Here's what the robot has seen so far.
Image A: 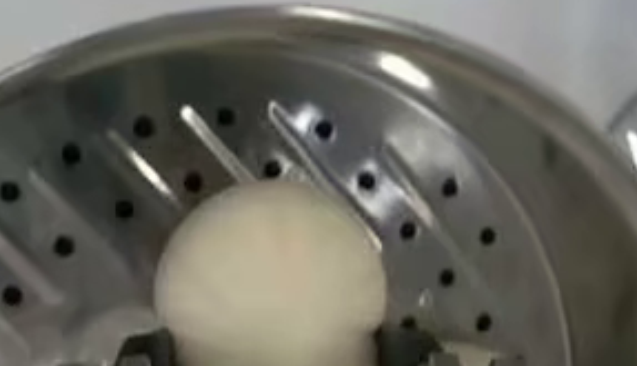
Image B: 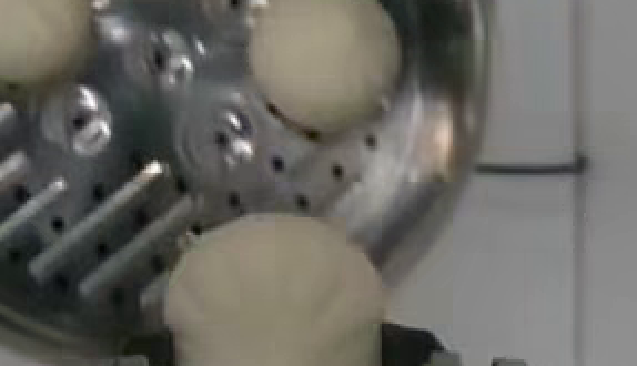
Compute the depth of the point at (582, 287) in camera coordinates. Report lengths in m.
Looks like 0.553 meters.
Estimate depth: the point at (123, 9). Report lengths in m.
0.363 meters.
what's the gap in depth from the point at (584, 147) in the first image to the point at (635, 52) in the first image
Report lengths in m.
0.275 meters.
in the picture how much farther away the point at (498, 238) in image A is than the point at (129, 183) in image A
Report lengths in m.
By about 0.049 meters.
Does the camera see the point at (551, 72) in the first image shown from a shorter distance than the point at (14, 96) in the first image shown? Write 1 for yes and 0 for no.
0
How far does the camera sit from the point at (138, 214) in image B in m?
Somewhere near 0.352 meters.
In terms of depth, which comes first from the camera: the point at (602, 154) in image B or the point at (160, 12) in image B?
Should be the point at (160, 12) in image B.
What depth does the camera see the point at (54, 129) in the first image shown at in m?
Roughly 0.227 meters.
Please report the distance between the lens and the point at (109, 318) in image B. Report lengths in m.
0.342 meters from the camera.
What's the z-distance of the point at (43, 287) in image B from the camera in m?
It's 0.337 meters away.
